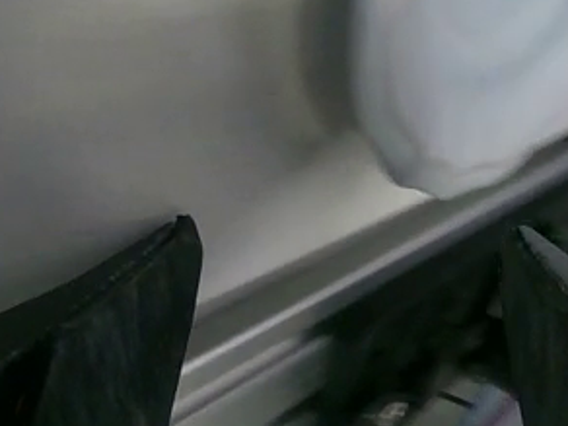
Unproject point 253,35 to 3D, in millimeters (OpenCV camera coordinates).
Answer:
(-5, -33, 140)

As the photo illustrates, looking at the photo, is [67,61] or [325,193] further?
[325,193]

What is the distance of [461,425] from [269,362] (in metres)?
0.183

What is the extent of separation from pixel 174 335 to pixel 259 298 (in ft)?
0.152

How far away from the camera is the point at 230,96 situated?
14.4 centimetres

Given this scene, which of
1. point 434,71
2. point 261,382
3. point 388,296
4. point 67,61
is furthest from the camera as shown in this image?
point 388,296

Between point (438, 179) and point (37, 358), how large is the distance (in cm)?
11.4

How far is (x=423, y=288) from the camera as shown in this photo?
0.232m

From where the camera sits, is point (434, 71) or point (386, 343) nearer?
point (434, 71)

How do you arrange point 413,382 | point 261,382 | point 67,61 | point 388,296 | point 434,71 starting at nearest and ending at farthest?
point 67,61 → point 434,71 → point 261,382 → point 388,296 → point 413,382

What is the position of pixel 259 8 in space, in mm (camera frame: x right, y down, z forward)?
(-4, -37, 137)

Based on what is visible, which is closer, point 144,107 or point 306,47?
point 144,107

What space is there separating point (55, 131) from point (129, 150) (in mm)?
15

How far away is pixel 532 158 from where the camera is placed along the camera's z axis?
285 millimetres

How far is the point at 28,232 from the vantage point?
12.7cm

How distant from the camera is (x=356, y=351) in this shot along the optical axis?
217mm

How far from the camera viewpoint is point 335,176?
0.183 meters

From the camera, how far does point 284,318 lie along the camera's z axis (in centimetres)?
19.6

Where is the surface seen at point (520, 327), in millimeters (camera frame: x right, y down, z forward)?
(40, 19, 126)

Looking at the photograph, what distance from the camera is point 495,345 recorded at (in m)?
0.274

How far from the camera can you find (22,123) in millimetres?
115

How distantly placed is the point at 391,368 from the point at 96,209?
0.133 meters
